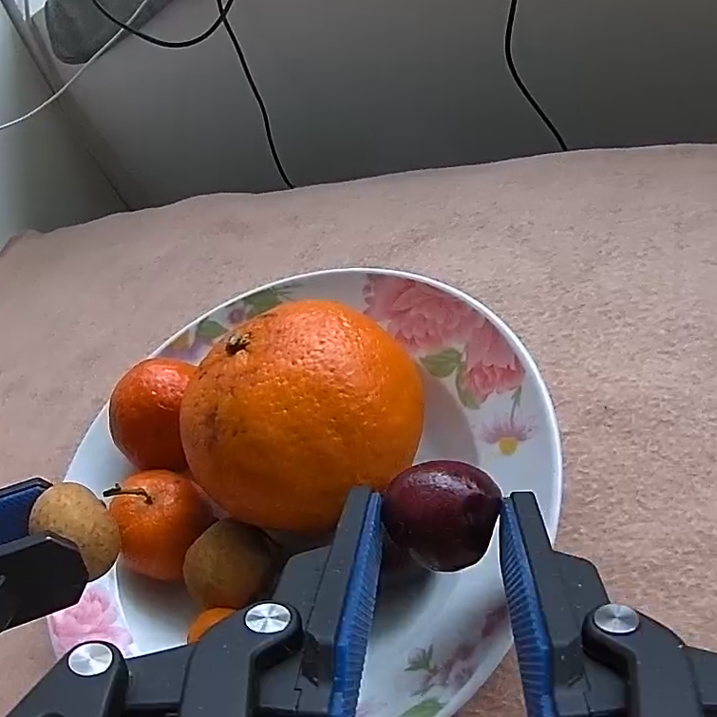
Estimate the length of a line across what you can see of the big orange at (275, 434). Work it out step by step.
True size ≈ 6.7 cm
Edge pixels: (207, 492), (391, 338)
Size in pixels = √((391 - 207)² + (492 - 338)²) = 240 px
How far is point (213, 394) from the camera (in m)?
0.150
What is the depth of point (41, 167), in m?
0.496
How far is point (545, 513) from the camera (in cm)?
13.3
